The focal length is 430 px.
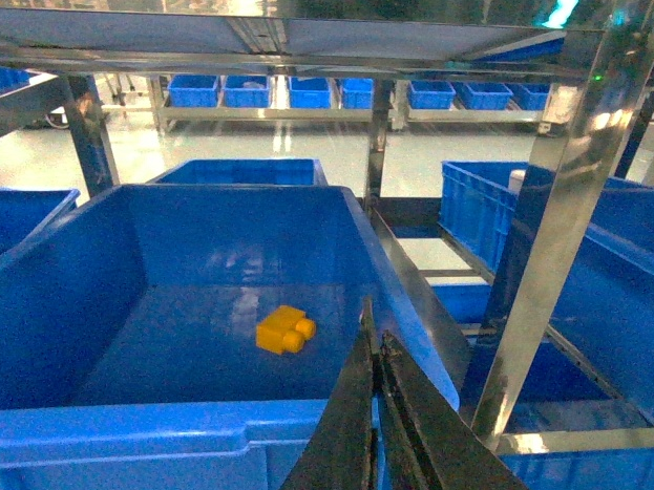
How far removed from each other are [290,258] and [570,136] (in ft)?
1.589

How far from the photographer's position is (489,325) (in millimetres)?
374

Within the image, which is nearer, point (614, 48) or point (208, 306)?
point (614, 48)

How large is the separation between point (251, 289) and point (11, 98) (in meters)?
0.525

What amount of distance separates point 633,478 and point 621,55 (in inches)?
32.98

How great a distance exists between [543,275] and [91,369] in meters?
0.496

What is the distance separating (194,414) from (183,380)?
31.0 cm

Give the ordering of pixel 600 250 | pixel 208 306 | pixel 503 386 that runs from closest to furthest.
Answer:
pixel 503 386 → pixel 600 250 → pixel 208 306

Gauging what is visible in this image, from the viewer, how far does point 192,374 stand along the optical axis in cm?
50.6

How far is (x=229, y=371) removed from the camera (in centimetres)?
51.2

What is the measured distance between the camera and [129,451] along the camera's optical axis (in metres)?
0.204

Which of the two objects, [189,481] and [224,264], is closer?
[189,481]

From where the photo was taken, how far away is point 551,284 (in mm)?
328

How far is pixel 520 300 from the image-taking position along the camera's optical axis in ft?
1.100

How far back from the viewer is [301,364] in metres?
0.525

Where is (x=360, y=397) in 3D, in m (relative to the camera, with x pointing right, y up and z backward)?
(0.006, -0.027, -0.074)

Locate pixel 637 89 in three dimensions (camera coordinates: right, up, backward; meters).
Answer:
(0.188, 0.095, -0.253)

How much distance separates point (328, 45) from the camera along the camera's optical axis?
0.373 metres

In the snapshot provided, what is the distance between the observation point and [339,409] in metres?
0.072

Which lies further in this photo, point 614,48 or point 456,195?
point 456,195

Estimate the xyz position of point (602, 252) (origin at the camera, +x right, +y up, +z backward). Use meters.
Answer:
(0.326, -0.009, -0.493)

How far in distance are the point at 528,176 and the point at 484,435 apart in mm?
278

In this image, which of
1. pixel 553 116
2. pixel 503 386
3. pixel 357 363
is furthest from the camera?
pixel 503 386
